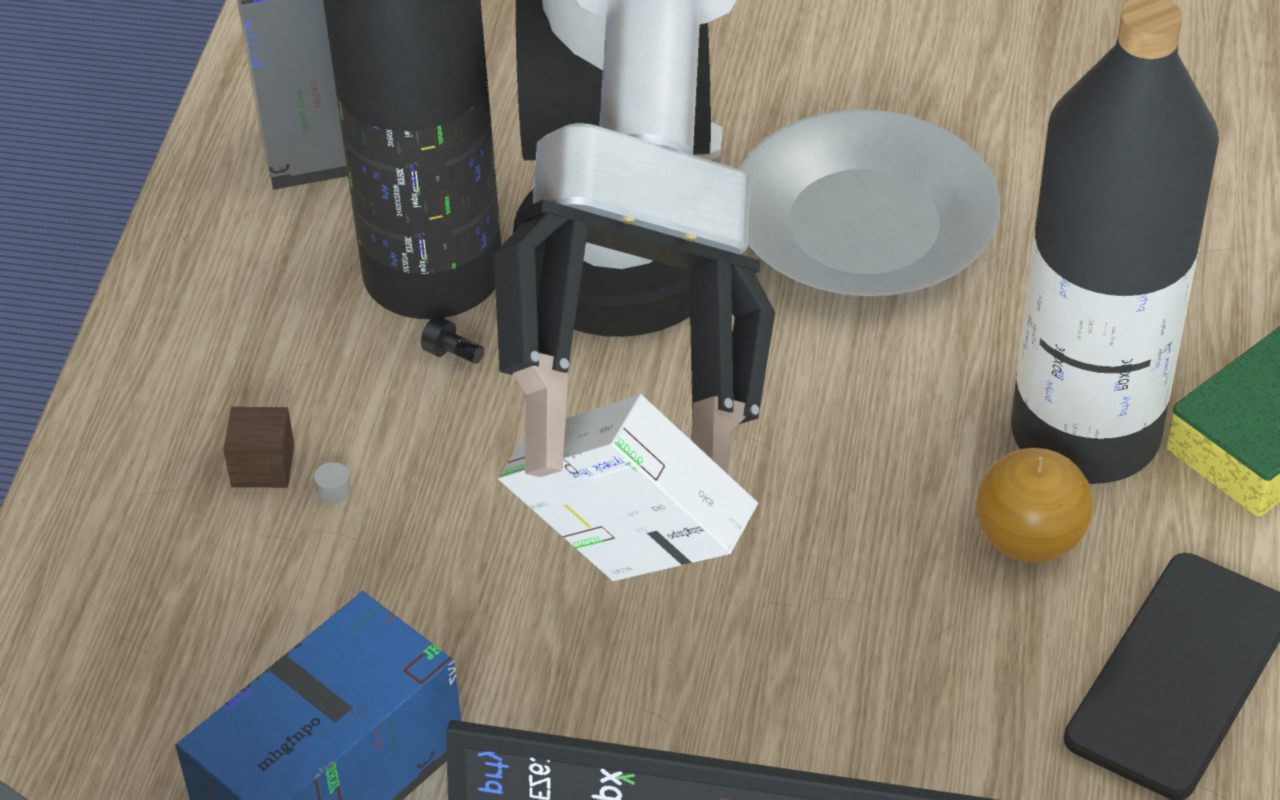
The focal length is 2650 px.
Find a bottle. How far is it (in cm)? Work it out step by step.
Position in the image: (1115, 251)
Opposite edges: (1035, 224), (1197, 254)
Size in pixels = √((1197 − 1035)² + (254 − 224)²) = 165 px
Actual size ≈ 8.7 cm
Distance = focal length × actual size ÷ size in pixels = 2650 × 8.7 ÷ 165 = 139.7 cm
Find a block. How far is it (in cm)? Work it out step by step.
Position in the image: (259, 447)
Opposite edges: (259, 407), (259, 487)
Size in pixels = 487 − 407 = 80 px
Actual size ≈ 4.6 cm
Distance = focal length × actual size ÷ size in pixels = 2650 × 4.6 ÷ 80 = 152.4 cm
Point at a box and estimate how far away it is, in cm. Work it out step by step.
Position in the image: (634, 492)
Opposite edges: (565, 433), (706, 558)
Size in pixels = √((706 − 565)² + (558 − 433)²) = 188 px
Actual size ≈ 8.1 cm
Distance = focal length × actual size ÷ size in pixels = 2650 × 8.1 ÷ 188 = 114.2 cm
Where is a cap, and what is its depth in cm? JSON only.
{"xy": [332, 482], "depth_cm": 151.5}
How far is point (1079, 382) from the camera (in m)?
1.461
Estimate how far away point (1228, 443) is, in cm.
148.8
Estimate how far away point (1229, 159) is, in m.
1.698
